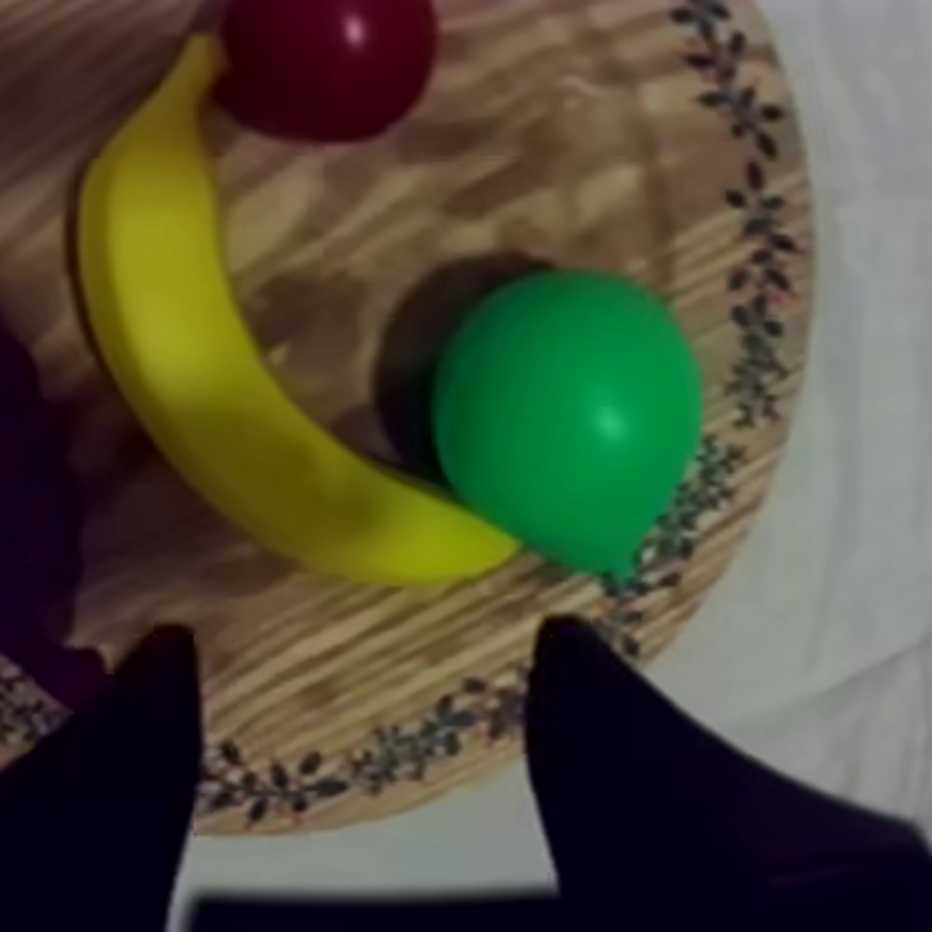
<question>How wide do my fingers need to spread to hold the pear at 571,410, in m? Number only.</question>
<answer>0.06</answer>
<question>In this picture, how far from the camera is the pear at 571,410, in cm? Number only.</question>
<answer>21</answer>
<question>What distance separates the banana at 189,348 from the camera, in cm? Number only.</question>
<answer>21</answer>
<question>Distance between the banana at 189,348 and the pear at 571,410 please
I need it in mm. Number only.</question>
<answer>86</answer>
